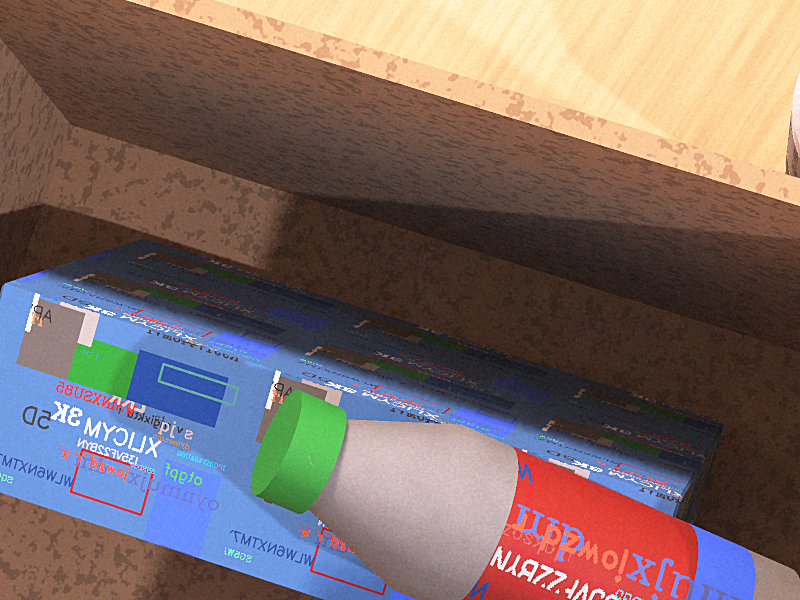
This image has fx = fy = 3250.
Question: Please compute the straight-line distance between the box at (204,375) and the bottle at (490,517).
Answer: about 10.2 centimeters

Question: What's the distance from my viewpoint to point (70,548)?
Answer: about 105.5 centimeters

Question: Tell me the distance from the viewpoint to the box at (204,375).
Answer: about 89.9 centimeters

